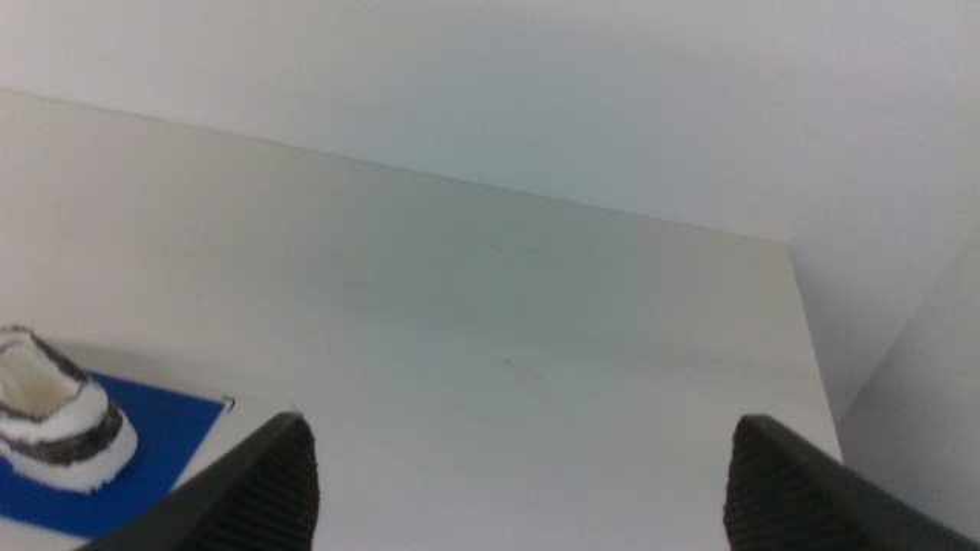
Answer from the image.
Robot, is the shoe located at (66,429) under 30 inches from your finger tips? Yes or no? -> Yes.
